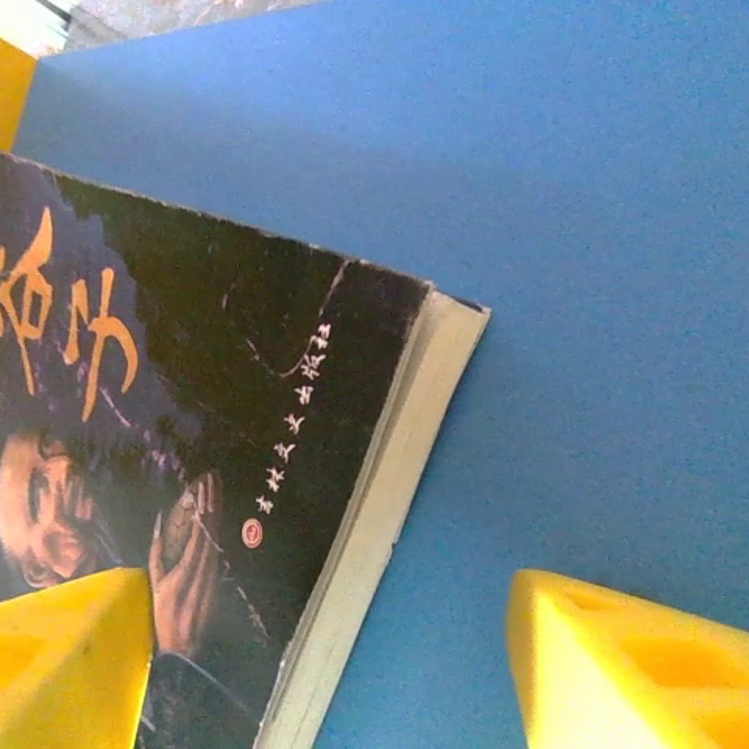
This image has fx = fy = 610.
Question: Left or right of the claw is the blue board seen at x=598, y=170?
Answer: right

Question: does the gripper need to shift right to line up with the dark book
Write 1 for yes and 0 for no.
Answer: 0

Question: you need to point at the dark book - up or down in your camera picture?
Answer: up

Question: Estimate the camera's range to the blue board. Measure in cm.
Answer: 10.4 centimeters

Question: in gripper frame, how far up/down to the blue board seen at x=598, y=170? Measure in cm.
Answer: 5.8 centimeters up

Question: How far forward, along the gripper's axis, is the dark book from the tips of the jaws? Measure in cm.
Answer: 4.3 centimeters

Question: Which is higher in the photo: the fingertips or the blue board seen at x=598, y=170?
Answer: the blue board seen at x=598, y=170

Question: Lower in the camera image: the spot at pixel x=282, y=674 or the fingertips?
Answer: the spot at pixel x=282, y=674

